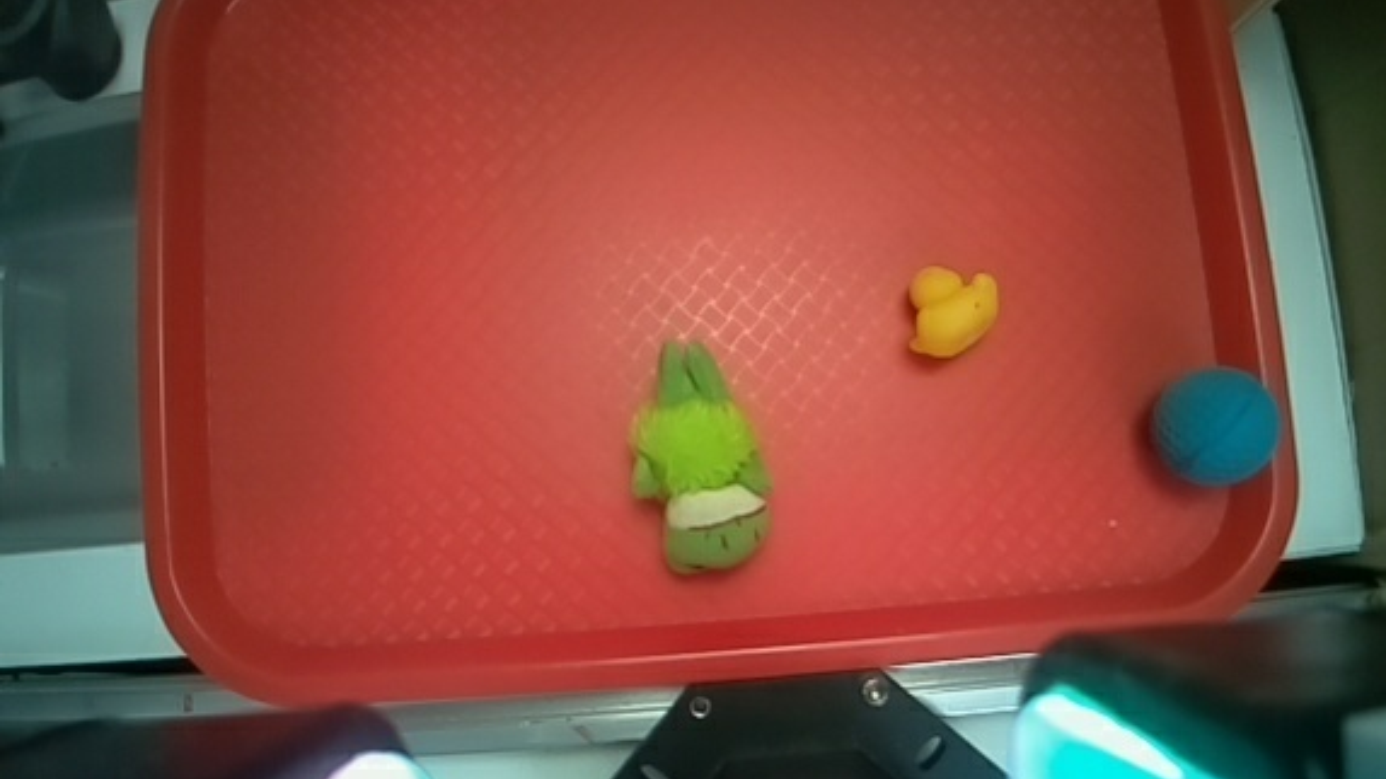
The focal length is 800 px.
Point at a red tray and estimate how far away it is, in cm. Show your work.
Position in the image: (729, 122)
Edges: (138, 302), (1266, 253)
Span in the image = √((1266 − 138)² + (302 − 253)²) = 1129 px
Actual span ≈ 41.4 cm
Depth = focal length × actual span / span in the image = 800 × 41.4 / 1129 = 29.3 cm
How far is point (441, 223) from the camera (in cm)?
29.3
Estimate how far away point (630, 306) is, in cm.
29.2
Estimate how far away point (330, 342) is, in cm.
28.8
